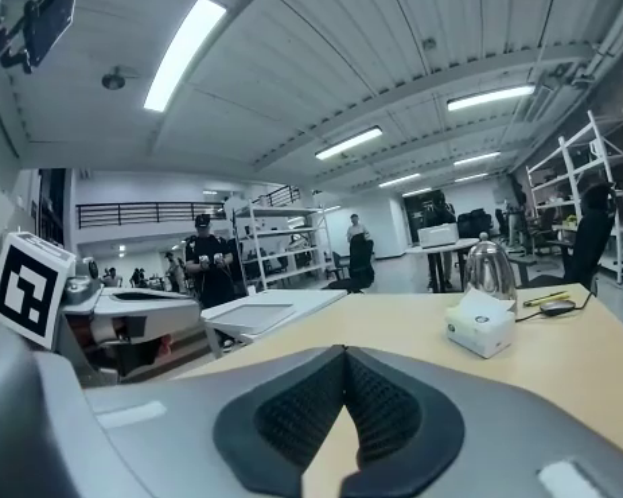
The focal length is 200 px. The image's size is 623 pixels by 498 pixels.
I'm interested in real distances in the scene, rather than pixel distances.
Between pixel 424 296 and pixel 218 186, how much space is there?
6149mm

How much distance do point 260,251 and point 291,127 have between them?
208.2cm

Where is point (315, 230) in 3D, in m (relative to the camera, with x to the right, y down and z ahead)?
(0.083, -0.395, 4.410)

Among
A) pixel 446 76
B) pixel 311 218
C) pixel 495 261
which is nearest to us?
pixel 495 261

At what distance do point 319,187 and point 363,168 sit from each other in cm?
119.0

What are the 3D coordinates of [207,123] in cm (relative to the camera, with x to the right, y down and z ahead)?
(-141.1, -162.2, 235.3)

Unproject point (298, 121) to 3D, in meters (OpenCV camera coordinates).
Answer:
(-0.244, -1.835, 2.694)

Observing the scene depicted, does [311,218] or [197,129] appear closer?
[197,129]

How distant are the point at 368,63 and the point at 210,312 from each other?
8.719 feet

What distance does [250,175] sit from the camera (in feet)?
12.83

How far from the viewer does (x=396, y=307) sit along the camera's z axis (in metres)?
0.71

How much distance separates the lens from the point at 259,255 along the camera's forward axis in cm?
317.9

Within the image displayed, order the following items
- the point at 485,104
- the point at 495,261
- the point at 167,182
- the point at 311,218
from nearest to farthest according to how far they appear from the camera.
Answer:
1. the point at 495,261
2. the point at 485,104
3. the point at 311,218
4. the point at 167,182

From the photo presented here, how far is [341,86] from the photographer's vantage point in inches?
79.77

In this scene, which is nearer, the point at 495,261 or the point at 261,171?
the point at 495,261

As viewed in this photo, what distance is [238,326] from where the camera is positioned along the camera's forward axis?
30.32 inches

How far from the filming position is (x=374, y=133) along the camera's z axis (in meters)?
2.57

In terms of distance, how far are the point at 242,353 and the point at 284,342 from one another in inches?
5.44

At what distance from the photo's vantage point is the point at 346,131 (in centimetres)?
309.1

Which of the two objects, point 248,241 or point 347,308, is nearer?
point 347,308

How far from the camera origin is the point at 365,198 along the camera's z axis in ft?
16.39

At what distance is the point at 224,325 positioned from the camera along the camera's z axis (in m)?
0.84

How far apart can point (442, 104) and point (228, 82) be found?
9.600 ft
